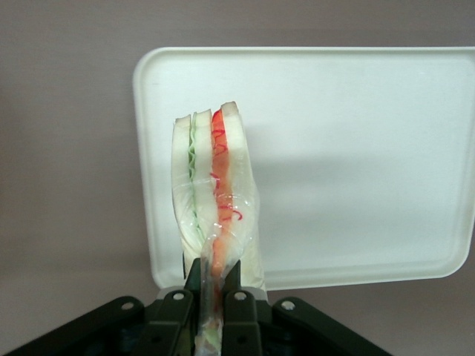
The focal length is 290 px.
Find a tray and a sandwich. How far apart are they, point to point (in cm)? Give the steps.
Tray: at (355, 147), depth ~ 31.7 cm
Sandwich: at (214, 193), depth ~ 16.4 cm
Offset across the image ~ 14.9 cm
Depth offset = 31.7 - 16.4 = 15.3 cm
Total distance = sqrt(offset across the image**2 + depth offset**2) = sqrt(14.9**2 + 15.3**2) = 21.4 cm
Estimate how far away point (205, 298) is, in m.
0.136
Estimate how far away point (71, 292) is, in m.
0.330
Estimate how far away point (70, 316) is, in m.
0.336
